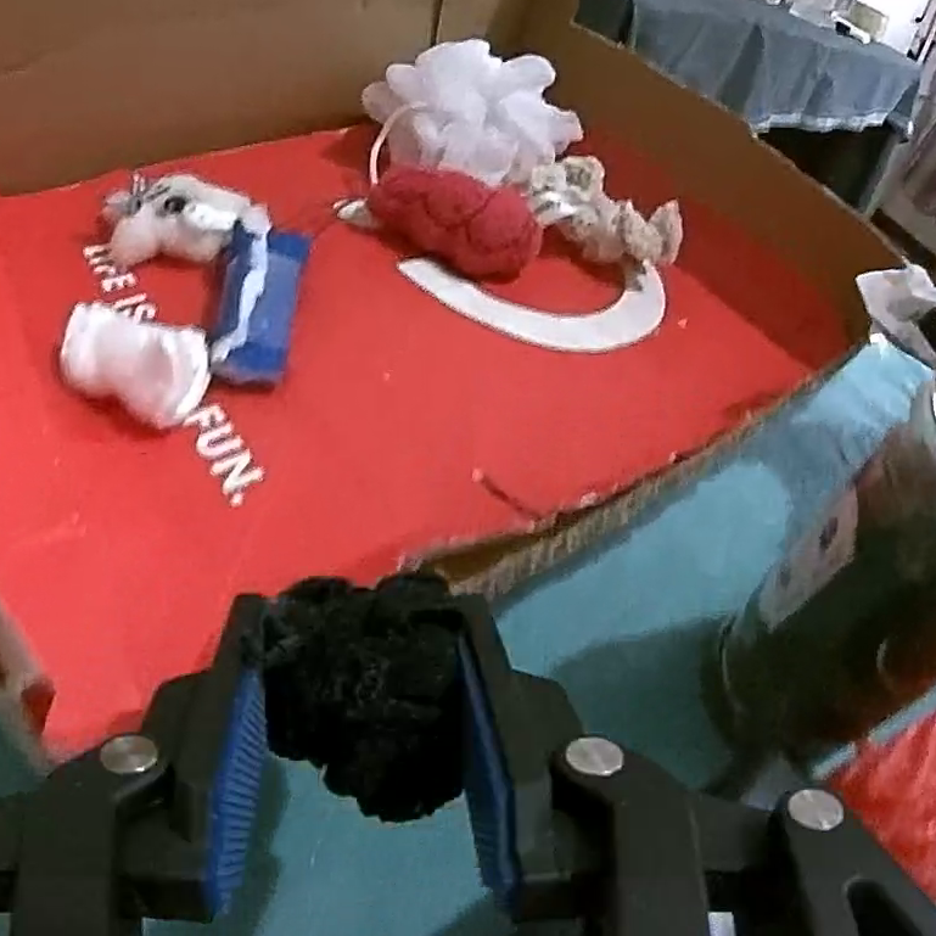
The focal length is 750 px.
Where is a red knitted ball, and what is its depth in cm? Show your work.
Pixel: (481, 228)
Opposite edges: (367, 197), (539, 247)
Apparent size = √((539 − 367)² + (247 − 197)²) = 179 px
True size ≈ 7.5 cm
Depth = focal length × true size / apparent size = 750 × 7.5 / 179 = 31.4 cm
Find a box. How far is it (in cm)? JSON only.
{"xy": [83, 29], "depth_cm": 26.7}
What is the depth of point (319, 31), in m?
0.330
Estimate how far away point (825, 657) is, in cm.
14.6
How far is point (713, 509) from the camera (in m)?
0.240
